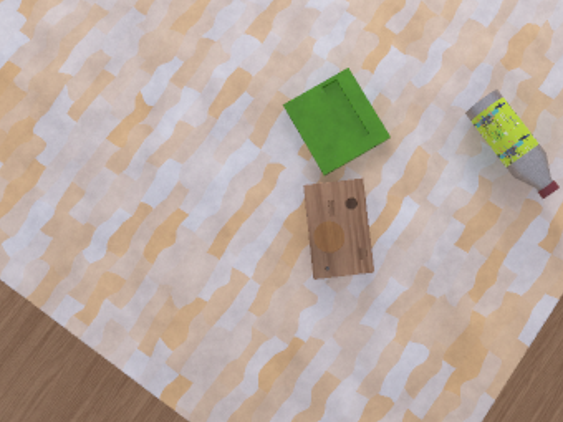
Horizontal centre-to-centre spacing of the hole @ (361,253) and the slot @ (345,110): 216 millimetres
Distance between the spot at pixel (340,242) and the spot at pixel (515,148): 287 millimetres
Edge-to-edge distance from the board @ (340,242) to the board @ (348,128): 12 millimetres
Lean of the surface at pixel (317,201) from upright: 90 degrees
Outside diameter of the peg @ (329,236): 45 millimetres
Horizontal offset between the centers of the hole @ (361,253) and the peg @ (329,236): 52 millimetres
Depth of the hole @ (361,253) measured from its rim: 7 millimetres
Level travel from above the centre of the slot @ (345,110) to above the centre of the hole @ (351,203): 142 millimetres
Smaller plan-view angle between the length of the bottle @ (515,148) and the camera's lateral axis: 55 degrees
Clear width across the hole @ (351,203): 18 millimetres
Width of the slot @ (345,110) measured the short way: 26 millimetres
